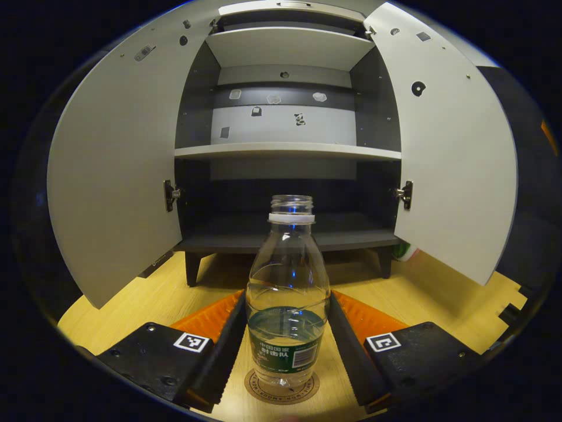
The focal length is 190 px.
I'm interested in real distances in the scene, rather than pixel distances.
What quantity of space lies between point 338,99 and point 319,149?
402 mm

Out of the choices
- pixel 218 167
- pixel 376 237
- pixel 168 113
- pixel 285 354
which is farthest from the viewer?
pixel 218 167

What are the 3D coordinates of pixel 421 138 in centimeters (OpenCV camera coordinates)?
(24.8, -14.9, 24.0)

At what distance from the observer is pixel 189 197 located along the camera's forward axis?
37.4cm

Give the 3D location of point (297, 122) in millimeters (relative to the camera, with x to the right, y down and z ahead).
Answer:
(49, -318, 529)

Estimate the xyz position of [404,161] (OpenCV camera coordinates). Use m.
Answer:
(0.243, -0.112, 0.299)

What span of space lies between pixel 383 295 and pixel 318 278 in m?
0.32

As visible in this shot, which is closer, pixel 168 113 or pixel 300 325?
pixel 300 325

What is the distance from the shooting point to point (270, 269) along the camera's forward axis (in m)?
0.11

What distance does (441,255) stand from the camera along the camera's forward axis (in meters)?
0.20

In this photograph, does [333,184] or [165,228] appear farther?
[333,184]

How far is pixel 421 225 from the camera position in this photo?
10.18 inches

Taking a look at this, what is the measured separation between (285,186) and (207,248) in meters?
0.30

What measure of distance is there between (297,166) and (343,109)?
0.29 metres

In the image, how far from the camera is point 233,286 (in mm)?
372

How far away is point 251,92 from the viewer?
0.50 m

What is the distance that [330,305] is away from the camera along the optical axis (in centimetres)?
11.8

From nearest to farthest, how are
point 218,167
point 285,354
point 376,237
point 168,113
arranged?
point 285,354 < point 168,113 < point 376,237 < point 218,167

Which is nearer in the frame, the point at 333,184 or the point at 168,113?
the point at 168,113

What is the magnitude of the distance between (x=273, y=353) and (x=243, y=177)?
0.49 meters

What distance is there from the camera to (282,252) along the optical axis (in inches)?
4.28

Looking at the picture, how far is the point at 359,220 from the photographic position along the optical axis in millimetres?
436

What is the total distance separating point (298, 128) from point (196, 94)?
328 millimetres
